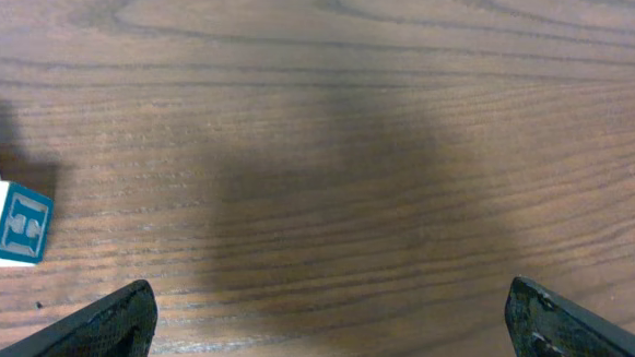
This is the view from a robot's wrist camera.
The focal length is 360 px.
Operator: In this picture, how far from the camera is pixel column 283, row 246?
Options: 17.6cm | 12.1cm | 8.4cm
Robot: 17.6cm
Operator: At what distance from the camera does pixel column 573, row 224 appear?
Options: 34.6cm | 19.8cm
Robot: 19.8cm
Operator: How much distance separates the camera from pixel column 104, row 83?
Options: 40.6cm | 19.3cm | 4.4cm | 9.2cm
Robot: 19.3cm
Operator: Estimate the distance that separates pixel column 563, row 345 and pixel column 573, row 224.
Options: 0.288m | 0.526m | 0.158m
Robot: 0.158m
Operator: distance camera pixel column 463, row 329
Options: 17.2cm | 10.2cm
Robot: 17.2cm
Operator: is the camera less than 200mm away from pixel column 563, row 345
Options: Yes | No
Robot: Yes
